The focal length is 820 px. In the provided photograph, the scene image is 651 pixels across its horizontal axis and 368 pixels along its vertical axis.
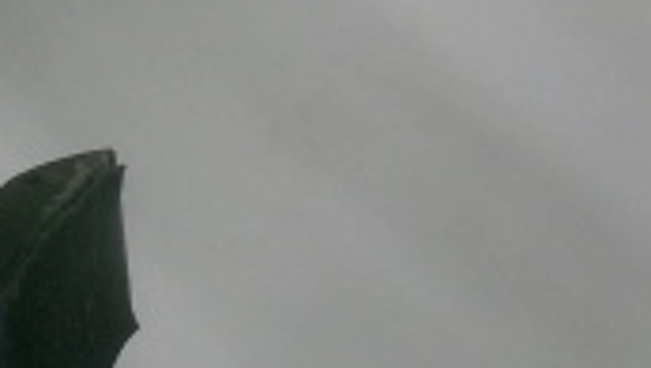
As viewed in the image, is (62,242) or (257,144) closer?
(62,242)

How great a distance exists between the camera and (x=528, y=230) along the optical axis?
19.6 cm

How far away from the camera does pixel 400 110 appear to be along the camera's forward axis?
8.19 inches

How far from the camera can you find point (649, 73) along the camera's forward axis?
8.04 inches

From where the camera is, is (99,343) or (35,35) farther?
(35,35)

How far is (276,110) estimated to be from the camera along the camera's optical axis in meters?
0.211

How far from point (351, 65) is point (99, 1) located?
7.2 centimetres

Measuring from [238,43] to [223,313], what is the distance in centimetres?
7.1

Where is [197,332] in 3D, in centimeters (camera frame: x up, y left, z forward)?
(-3.5, 3.0, 19.7)

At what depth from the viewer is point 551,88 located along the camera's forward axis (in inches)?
8.10

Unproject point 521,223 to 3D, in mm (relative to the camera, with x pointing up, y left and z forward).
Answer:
(-10, -48, 196)

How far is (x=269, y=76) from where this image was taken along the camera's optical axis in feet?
0.704

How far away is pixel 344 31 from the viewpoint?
21.6 centimetres

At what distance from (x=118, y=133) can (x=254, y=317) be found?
0.197 ft

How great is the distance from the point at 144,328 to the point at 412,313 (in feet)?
0.209

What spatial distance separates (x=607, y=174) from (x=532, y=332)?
4.4cm

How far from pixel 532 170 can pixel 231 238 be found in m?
0.076

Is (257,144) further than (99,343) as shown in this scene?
Yes

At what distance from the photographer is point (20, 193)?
0.088m

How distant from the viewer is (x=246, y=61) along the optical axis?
216 mm

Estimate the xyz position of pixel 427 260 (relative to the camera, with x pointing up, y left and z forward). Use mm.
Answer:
(-18, -25, 196)
